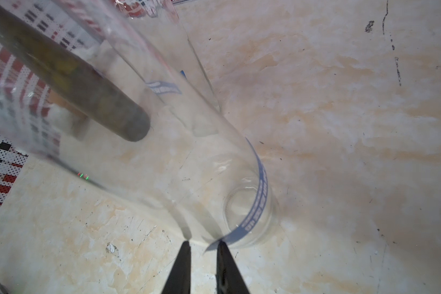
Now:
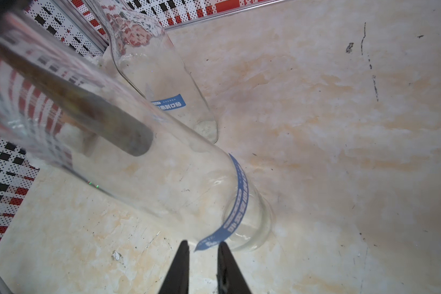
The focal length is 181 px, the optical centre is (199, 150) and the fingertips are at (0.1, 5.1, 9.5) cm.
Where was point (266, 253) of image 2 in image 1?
[274, 248]
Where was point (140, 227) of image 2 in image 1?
[136, 218]
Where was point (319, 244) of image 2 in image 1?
[332, 240]
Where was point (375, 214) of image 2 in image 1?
[395, 209]
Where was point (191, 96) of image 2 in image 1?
[195, 75]
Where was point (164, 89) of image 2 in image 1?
[166, 67]
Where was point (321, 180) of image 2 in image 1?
[335, 172]
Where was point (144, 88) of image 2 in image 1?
[142, 65]
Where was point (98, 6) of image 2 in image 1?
out of view
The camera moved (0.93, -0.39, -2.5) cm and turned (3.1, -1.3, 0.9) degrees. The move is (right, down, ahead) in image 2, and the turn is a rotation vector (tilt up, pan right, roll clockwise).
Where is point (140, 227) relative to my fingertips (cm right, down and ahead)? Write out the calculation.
Match in image 1: (136, 218)
Lens distortion: small
With the camera's turn undone = (136, 218) rotated by (-3.1, 1.3, -0.9) degrees = (140, 230)
Parallax in y = 230 - 227 = 3 px, too small to triangulate
Depth by eye ≈ 32.5 cm
Right of the camera ≈ -10.6 cm
Down from the camera ≈ 12.9 cm
Offset = (right, down, depth) - fingertips = (-10.6, 12.9, 32.5) - (0.1, 5.1, 9.5) = (-10.7, 7.8, 23.0) cm
Between the fingers? no
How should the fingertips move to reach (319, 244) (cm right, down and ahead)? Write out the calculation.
Match in image 1: (332, 240)
Lens distortion: small
With the camera's turn undone = (332, 240) rotated by (-3.1, 1.3, -0.9) degrees = (344, 252)
Parallax in x = 344 - 319 = 25 px
Pixels from centre = 344 - 199 = 145 px
Depth = (focal length × move right - pixels from centre × move ahead) / parallax = (181 × 0.93 - 145 × (-2.5)) / 25 = (168.33 - (-362.5)) / 25 = 530.83 / 25 = 21.2 cm
Right of the camera ≈ 14.1 cm
Down from the camera ≈ 10.4 cm
Offset = (right, down, depth) - fingertips = (14.1, 10.4, 21.2) - (0.1, 5.1, 9.5) = (14.0, 5.3, 11.7) cm
Between the fingers? no
